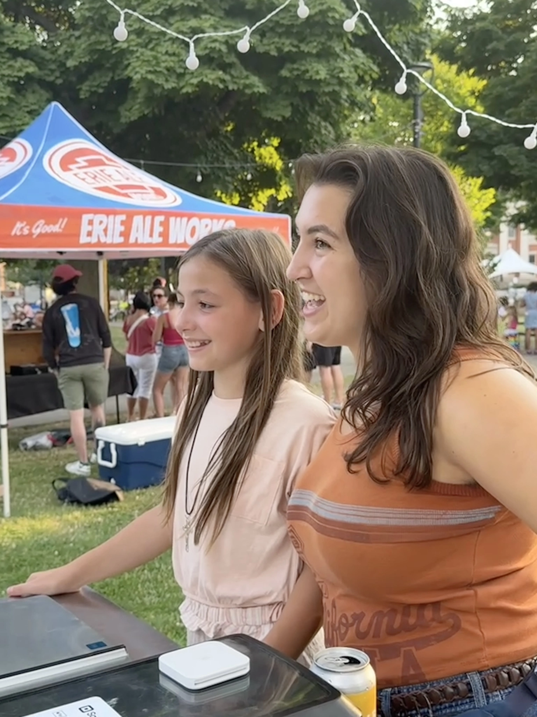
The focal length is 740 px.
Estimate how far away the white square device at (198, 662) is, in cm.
85.4
